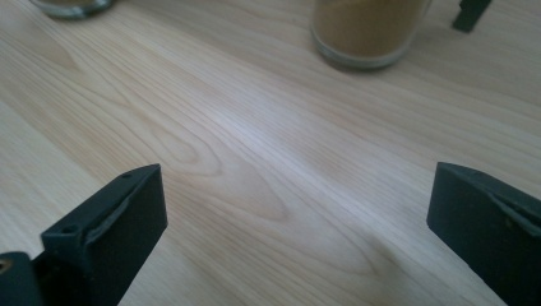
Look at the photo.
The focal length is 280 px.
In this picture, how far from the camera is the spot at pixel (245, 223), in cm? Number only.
13
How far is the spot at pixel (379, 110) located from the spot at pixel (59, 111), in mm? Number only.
185
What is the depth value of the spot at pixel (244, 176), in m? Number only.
0.14
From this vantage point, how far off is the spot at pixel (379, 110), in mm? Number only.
158
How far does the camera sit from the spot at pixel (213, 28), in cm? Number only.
20
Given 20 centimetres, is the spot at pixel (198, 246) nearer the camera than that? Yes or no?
yes
